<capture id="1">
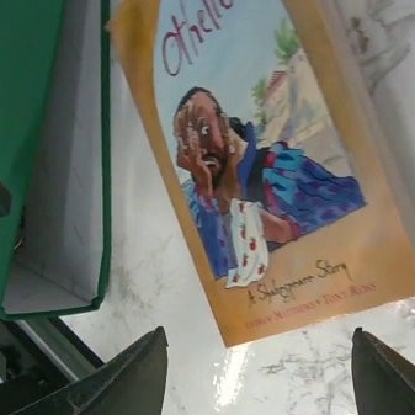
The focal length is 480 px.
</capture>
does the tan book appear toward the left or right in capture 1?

right

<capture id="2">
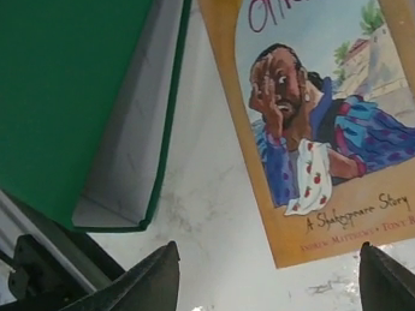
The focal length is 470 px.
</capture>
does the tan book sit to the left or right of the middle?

right

